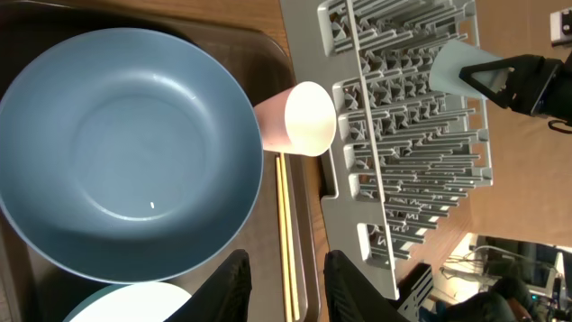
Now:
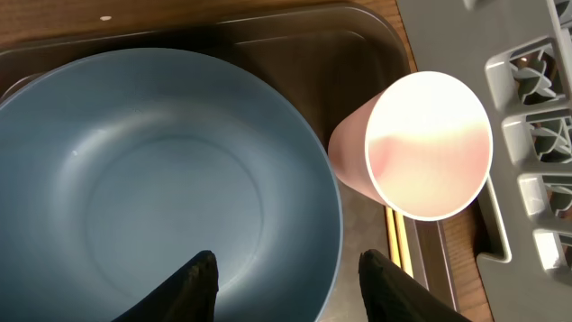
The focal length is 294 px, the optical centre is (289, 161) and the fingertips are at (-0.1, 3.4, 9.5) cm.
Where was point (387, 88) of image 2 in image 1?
[293, 88]
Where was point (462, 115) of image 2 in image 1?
[324, 108]
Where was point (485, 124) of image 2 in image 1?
[333, 114]
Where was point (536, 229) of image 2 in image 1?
[350, 174]
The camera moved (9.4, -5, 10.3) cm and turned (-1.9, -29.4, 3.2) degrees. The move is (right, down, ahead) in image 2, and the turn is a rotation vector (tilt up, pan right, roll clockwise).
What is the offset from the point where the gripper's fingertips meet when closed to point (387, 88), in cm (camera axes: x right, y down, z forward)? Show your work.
Same point in image 1: (293, 88)
Lens distortion: small
Corrected for the turn = (293, 88) rotated by (1.9, 29.4, -3.2) degrees = (455, 60)
Shift in x = 455 - 387 = 68 px
Pixels from centre = 455 - 289 = 166 px
Depth = (focal length * move right - pixels from centre * move ahead) / shift = (294 * 9.4 - 166 * 10.3) / 68 = (2763.6 - 1709.8) / 68 = 1053.8 / 68 = 15.5 cm
Right of the camera = (x - centre x) * depth / focal length = (387 - 289) * 15.5 / 294 = 5.2 cm
Down from the camera = (y - centre y) * depth / focal length = (88 - 161) * 15.5 / 294 = -3.8 cm
Offset = (right, down, depth) - fingertips = (5.2, -3.8, 15.5) - (-0.1, 3.4, 9.5) = (5.3, -7.2, 6.0) cm
Between the fingers? no
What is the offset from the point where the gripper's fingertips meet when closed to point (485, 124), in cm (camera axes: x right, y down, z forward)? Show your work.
Same point in image 1: (333, 114)
Lens distortion: small
Corrected for the turn = (333, 114) rotated by (1.9, 29.4, -3.2) degrees = (515, 83)
Shift in y = 83 - 124 = -41 px
Pixels from centre = 83 - 161 = -78 px
Depth = (focal length * move down - pixels from centre * move ahead) / shift = (294 * (-5) - (-78) * 10.3) / (-41) = (-1470 - (-803.4)) / (-41) = -666.6 / (-41) = 16.3 cm
Right of the camera ~ 11.1 cm
Down from the camera ~ -2.1 cm
Offset = (right, down, depth) - fingertips = (11.1, -2.1, 16.3) - (-0.1, 3.4, 9.5) = (11.2, -5.5, 6.8) cm
Between the fingers? no
